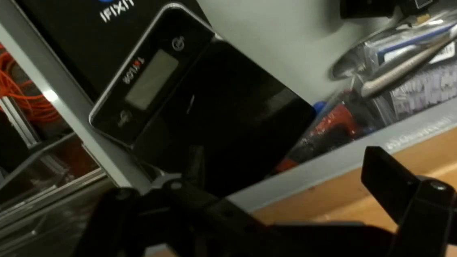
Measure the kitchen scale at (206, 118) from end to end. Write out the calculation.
Real span ≈ 19.1 cm
Edges: (127, 57), (274, 167)
Span in the image = sqrt((274 - 127)^2 + (167 - 57)^2) = 184 px
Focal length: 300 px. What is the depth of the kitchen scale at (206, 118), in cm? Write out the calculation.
Distance from the camera = focal length * real span / span in the image = 300 * 19.1 / 184 = 31.1 cm
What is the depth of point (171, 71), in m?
0.277
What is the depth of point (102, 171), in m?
0.495
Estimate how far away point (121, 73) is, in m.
0.271
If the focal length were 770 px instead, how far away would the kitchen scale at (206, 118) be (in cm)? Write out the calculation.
Distance from the camera = focal length * real span / span in the image = 770 * 19.1 / 184 = 79.9 cm
